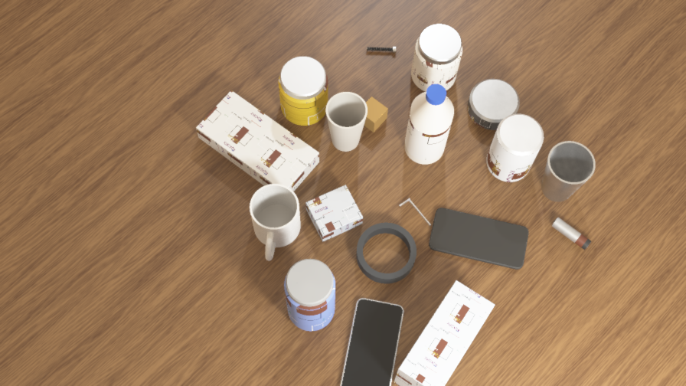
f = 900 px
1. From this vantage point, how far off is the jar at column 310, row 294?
About 1.3 m.
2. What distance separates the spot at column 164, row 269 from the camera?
About 1.4 m.
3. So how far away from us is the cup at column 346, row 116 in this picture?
About 1.5 m.
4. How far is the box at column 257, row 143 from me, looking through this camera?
About 1.5 m.
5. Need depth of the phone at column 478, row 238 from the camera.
About 1.4 m.
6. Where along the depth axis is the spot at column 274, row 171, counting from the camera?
About 1.5 m.
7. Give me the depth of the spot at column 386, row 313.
About 1.4 m.
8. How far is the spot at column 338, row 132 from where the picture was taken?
About 1.4 m.
